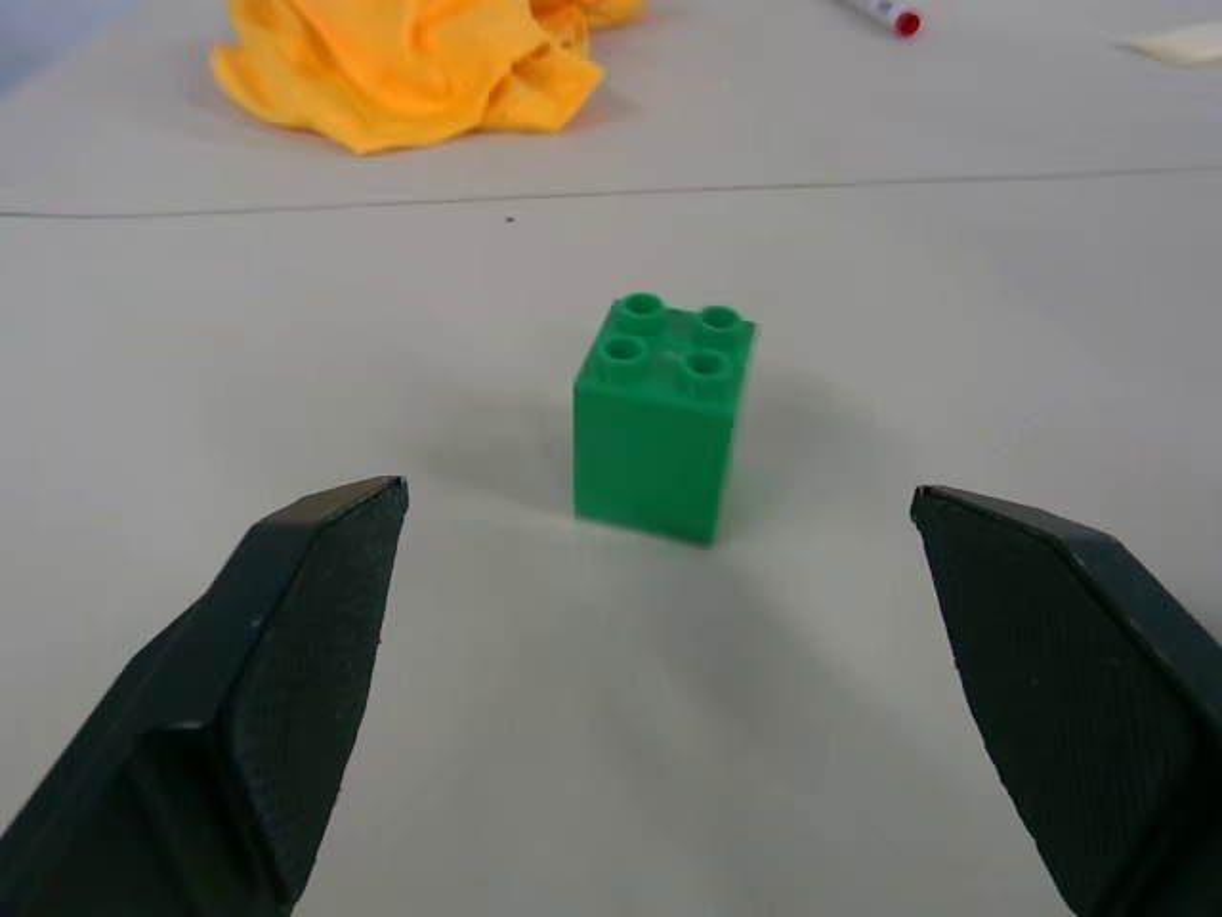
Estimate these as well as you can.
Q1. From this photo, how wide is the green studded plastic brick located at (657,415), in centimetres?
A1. 3.3 centimetres wide.

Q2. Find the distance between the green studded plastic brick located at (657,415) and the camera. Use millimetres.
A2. It's roughly 149 millimetres from the lens.

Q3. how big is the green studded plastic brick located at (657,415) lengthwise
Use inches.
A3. around 1.9 inches

